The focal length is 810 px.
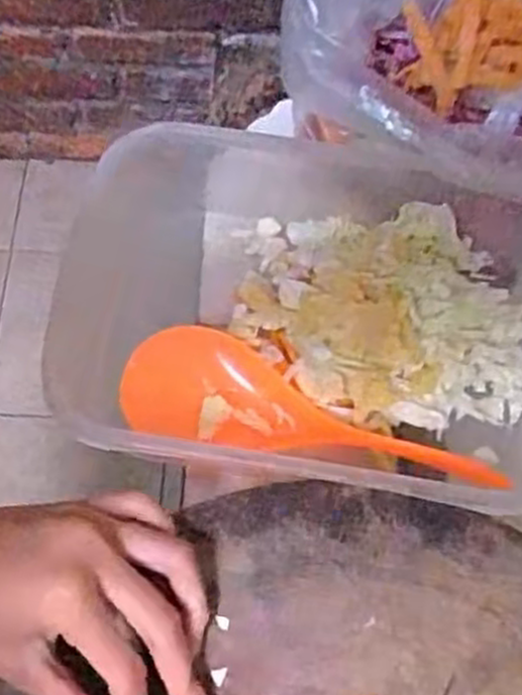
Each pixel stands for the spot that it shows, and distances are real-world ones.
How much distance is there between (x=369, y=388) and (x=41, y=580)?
0.193 metres

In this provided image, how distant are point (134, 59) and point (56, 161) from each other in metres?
0.246

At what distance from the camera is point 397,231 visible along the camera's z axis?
43.7 cm

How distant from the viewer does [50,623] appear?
0.944 ft

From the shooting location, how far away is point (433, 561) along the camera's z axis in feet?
1.131

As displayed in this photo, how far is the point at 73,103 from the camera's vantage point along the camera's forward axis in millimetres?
1254

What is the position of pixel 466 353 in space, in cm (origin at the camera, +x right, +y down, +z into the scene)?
(10.7, 0.4, 42.4)

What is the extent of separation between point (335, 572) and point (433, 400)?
0.116m

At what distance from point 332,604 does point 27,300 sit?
1.068 m

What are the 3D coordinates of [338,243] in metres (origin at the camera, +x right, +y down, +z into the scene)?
(0.042, -0.057, 0.447)

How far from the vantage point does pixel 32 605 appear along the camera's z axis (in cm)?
28.7

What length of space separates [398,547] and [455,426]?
0.095 m

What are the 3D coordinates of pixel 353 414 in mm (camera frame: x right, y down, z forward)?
(47, 35, 415)

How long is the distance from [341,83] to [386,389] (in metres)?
0.164

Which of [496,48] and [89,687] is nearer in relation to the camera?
[89,687]

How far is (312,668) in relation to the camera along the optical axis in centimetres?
32.9

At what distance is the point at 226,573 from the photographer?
13.47 inches

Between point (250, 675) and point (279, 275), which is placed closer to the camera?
point (250, 675)

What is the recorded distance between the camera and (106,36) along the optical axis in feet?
3.762

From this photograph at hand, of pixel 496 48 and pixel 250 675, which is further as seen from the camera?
pixel 496 48

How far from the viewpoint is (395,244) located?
1.398 feet
